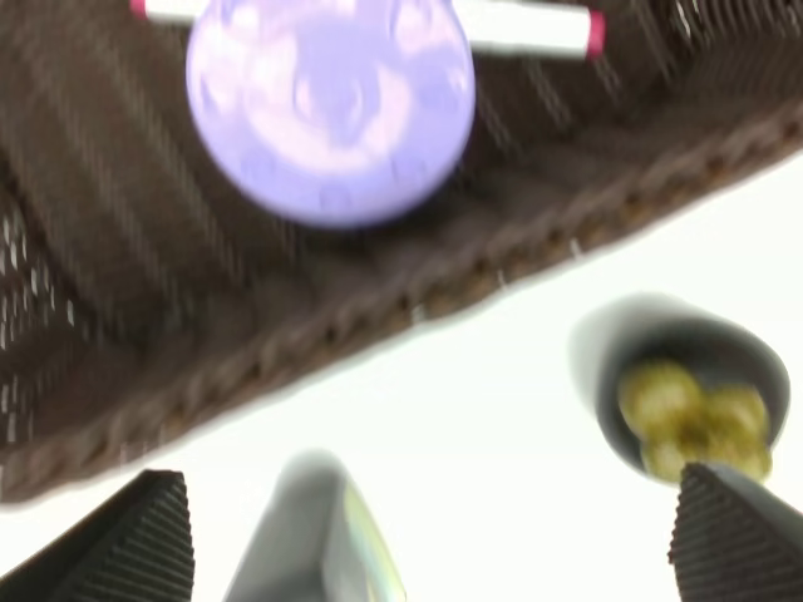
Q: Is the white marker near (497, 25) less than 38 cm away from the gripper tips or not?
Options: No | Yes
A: Yes
